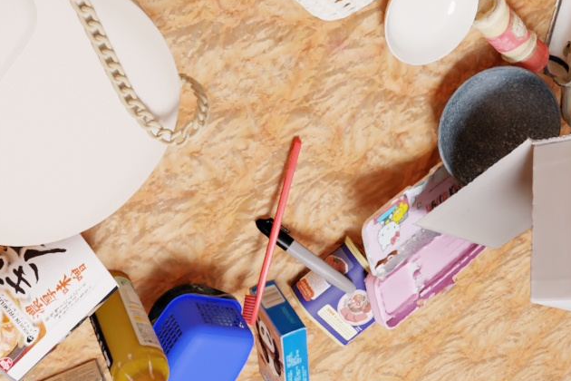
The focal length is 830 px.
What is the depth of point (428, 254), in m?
0.932
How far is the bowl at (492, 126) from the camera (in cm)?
90.2
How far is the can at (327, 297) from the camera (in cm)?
98.1
